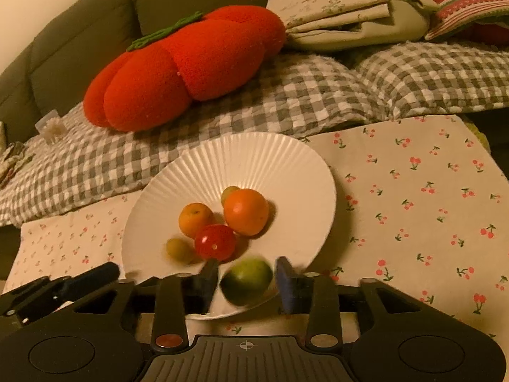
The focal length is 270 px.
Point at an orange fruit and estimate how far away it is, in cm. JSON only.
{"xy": [246, 208], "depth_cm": 22.8}
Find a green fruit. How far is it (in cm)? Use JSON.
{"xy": [247, 279], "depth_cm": 12.5}
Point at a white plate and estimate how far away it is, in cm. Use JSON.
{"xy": [277, 165], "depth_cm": 26.9}
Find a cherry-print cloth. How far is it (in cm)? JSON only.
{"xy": [430, 220], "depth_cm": 19.6}
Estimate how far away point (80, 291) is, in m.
0.163
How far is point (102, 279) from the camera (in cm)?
18.1
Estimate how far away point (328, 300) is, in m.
0.077
